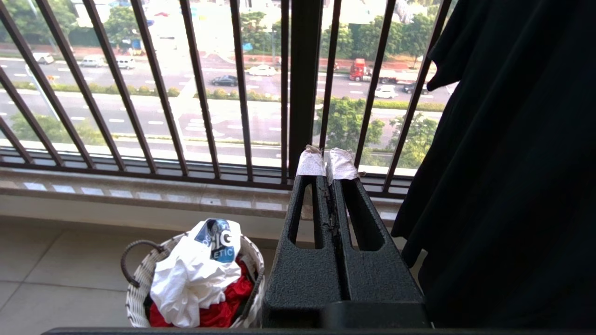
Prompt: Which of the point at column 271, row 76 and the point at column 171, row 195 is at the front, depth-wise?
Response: the point at column 271, row 76

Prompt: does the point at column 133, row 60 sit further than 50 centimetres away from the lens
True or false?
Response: true

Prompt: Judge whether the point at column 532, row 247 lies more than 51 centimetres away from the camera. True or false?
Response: false

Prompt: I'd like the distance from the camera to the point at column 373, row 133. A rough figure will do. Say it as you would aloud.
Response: ninety-nine centimetres

